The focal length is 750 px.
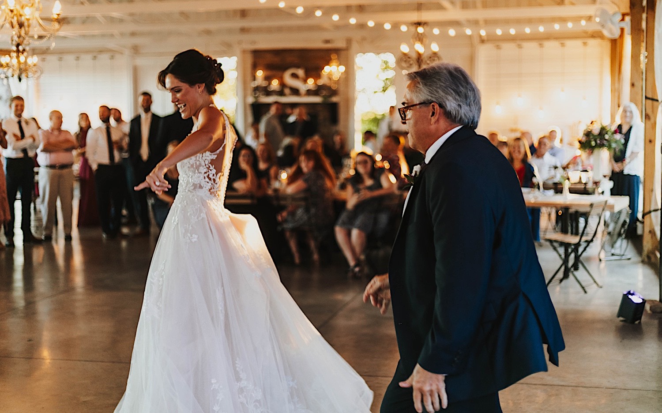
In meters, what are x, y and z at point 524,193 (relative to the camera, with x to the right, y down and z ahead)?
(2.03, -0.14, 7.84)

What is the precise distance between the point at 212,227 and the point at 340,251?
18.0 ft

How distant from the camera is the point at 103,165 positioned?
10.3 meters

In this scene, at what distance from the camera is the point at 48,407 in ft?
12.1

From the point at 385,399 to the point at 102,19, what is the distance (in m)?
17.6

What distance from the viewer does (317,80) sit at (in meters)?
18.6

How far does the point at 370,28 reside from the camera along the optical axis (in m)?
18.0

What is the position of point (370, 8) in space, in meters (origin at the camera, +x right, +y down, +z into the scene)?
(0.95, -4.75, 17.97)

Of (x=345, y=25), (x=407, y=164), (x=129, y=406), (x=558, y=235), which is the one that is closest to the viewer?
(x=129, y=406)

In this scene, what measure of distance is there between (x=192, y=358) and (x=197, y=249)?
1.56 ft

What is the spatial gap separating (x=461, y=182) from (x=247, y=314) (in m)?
1.75

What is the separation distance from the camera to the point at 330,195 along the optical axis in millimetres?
7836

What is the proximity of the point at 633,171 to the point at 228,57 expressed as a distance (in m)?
12.6

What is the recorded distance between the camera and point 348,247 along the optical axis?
24.3ft

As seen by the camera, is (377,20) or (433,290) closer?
(433,290)

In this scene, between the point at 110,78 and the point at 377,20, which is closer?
the point at 377,20

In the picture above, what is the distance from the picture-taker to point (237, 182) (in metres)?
8.31

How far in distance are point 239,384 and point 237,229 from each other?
76 centimetres

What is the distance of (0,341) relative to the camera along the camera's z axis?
195 inches

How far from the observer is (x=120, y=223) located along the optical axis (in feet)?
34.1

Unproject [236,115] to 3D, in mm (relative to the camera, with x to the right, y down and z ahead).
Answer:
(-2442, -2340, 19297)

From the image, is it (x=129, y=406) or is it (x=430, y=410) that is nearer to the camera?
(x=430, y=410)

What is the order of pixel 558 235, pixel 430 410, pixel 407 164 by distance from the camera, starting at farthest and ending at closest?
pixel 407 164, pixel 558 235, pixel 430 410
